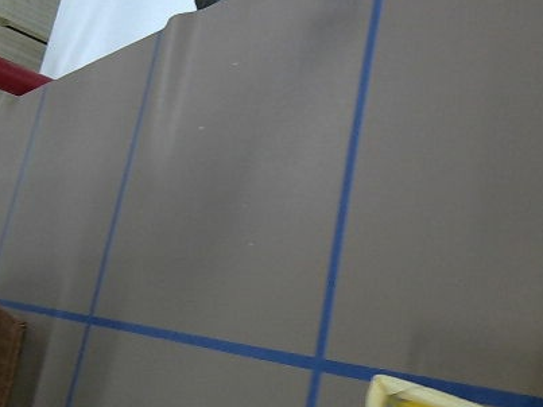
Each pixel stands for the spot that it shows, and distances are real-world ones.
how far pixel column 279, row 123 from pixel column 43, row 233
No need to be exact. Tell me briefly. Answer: Straight line: 52 centimetres.
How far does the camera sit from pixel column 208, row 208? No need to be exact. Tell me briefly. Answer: About 65 centimetres.
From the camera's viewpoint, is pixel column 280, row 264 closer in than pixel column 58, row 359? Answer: Yes
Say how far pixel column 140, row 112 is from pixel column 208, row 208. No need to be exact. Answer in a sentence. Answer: My estimate is 24 centimetres.
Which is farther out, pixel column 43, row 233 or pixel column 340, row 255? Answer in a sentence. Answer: Pixel column 43, row 233, it's more distant.
